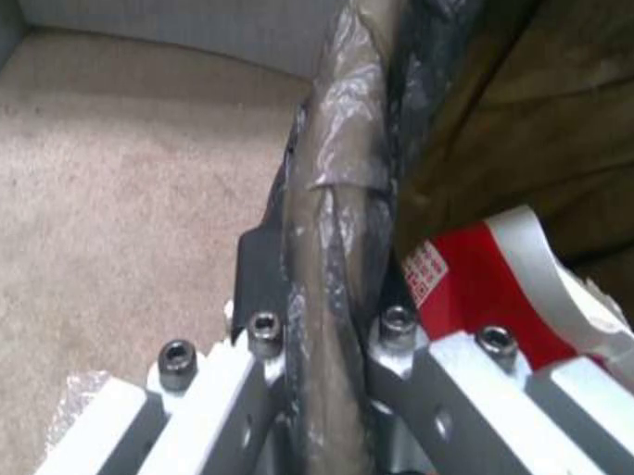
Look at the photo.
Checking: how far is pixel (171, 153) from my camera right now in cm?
Roughly 59.2 cm from the viewpoint.
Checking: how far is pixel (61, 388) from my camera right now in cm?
Roughly 43.0 cm from the viewpoint.
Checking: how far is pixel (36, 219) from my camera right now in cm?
Roughly 53.6 cm from the viewpoint.
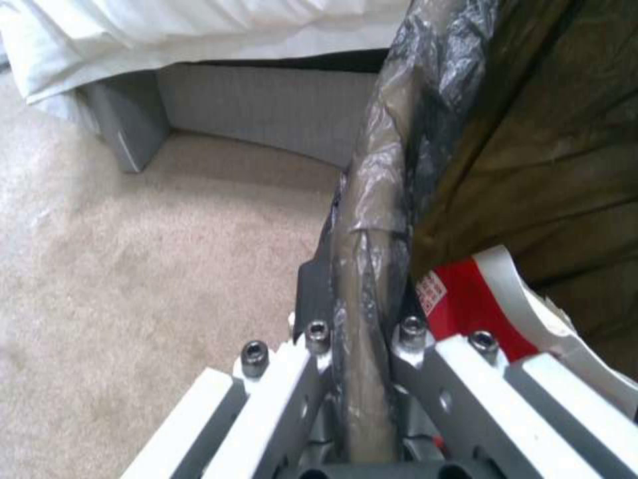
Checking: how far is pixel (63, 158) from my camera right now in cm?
Roughly 82.8 cm from the viewpoint.
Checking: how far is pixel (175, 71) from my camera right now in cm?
Roughly 74.3 cm from the viewpoint.
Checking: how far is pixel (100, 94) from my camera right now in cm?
Roughly 65.1 cm from the viewpoint.
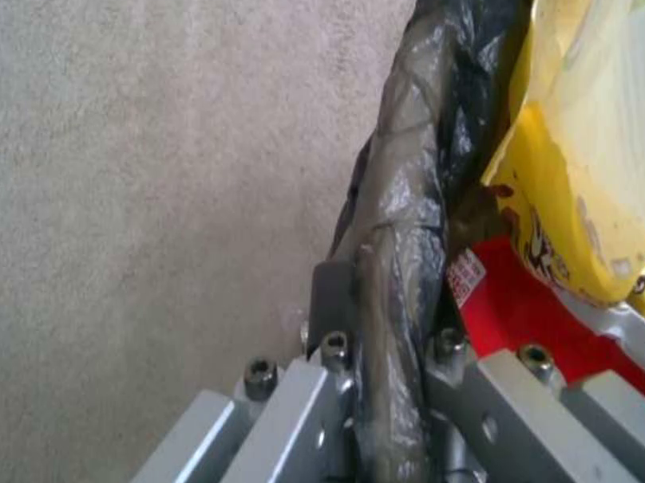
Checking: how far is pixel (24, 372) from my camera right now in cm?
Roughly 30.0 cm from the viewpoint.
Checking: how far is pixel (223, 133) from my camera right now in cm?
Roughly 36.3 cm from the viewpoint.
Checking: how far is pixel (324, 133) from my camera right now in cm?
Roughly 38.7 cm from the viewpoint.
